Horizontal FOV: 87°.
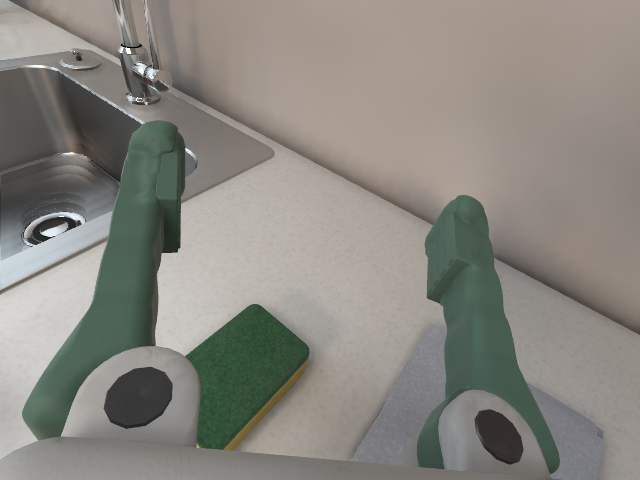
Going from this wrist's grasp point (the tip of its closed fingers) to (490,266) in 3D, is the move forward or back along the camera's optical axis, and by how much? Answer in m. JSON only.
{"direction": "back", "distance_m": 0.023}

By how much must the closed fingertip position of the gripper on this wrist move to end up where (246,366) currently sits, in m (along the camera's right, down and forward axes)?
(-0.052, 0.110, 0.104)

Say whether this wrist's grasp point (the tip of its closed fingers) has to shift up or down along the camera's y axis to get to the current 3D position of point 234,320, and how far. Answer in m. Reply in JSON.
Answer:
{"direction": "down", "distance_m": 0.083}

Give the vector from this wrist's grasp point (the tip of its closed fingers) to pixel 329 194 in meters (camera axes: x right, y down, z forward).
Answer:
(0.013, -0.042, 0.317)

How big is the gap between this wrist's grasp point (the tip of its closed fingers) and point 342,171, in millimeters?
362

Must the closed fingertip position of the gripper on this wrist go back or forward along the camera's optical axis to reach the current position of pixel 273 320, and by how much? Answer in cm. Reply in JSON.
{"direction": "forward", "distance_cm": 13.3}

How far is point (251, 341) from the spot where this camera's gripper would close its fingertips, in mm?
160

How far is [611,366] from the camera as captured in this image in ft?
1.04

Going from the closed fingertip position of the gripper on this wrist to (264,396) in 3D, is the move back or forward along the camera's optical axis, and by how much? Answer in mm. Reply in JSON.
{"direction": "forward", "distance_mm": 91}

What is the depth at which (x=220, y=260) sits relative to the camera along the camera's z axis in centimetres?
34.5

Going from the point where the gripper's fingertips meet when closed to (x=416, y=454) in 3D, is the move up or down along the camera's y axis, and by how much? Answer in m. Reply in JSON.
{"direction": "down", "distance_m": 0.067}

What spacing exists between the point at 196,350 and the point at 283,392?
2.80 inches

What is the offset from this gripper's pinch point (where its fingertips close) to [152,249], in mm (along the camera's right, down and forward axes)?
(-40, 22, -54)

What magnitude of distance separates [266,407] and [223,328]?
0.215ft

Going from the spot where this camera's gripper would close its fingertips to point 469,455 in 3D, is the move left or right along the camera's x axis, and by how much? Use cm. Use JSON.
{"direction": "right", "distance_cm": 2.7}

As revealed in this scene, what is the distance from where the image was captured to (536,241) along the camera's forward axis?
0.37m

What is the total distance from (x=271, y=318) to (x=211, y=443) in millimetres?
93

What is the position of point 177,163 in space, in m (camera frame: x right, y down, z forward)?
(-0.044, -0.024, 0.104)

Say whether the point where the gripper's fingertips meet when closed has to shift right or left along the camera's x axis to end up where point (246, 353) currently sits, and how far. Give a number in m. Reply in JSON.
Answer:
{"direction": "left", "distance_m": 0.053}

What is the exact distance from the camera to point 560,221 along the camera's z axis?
0.34 m
